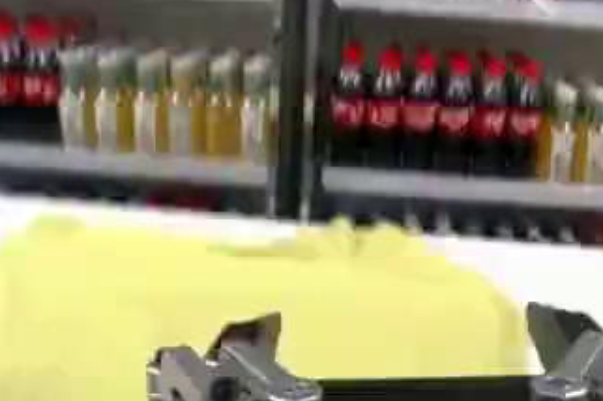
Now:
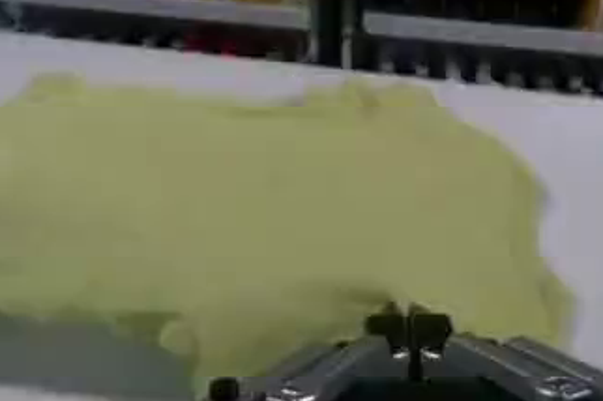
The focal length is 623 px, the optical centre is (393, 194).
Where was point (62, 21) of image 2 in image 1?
[15, 180]
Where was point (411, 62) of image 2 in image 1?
[371, 213]
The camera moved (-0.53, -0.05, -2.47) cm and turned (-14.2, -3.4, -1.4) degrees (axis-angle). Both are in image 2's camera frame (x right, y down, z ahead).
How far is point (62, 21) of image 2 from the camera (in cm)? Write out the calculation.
Same point in image 1: (15, 180)
Lens distortion: small
Corrected for the turn = (15, 180) rotated by (14.2, 3.4, 1.4) degrees = (53, 16)
Disparity in x = 53 - 62 = -9 px, too small to triangulate
Estimated depth ≈ 145.6 cm
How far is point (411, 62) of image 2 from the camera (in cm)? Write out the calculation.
Same point in image 1: (371, 213)
Lens distortion: small
Corrected for the turn = (371, 213) rotated by (14.2, 3.4, 1.4) degrees = (410, 56)
Disparity in y = 56 - 62 = -6 px, too small to triangulate
Estimated depth ≈ 144.5 cm
